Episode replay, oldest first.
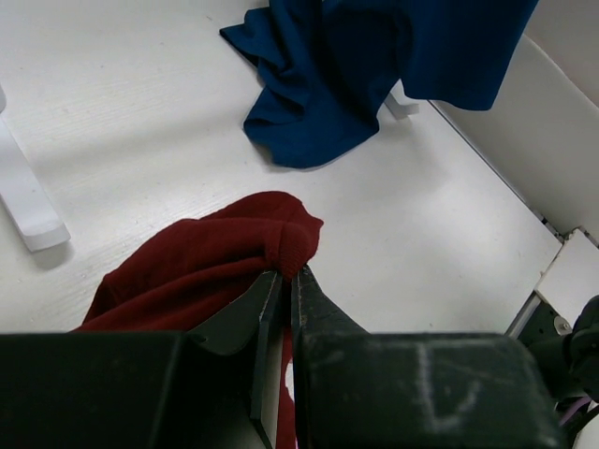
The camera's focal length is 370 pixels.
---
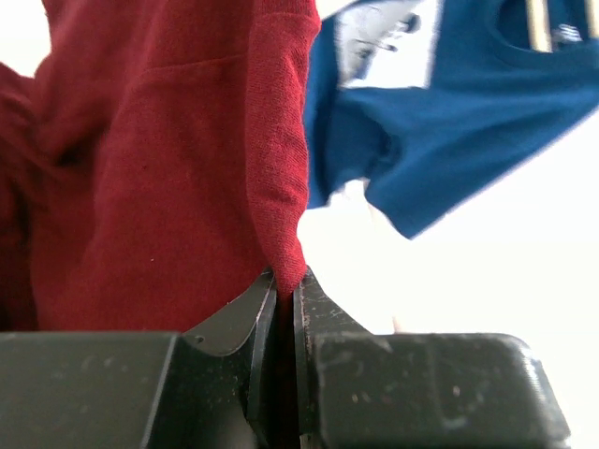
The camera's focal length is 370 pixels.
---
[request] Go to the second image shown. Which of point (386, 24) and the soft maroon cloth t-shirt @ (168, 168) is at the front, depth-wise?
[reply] The soft maroon cloth t-shirt @ (168, 168) is nearer the lens.
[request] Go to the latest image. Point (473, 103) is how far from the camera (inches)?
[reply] 18.6 inches from the camera.
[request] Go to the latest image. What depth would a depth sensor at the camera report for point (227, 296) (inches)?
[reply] Roughly 5.8 inches from the viewpoint.
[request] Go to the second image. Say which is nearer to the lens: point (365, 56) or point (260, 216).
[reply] point (260, 216)
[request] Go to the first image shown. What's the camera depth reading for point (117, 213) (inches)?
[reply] Its depth is about 13.5 inches.
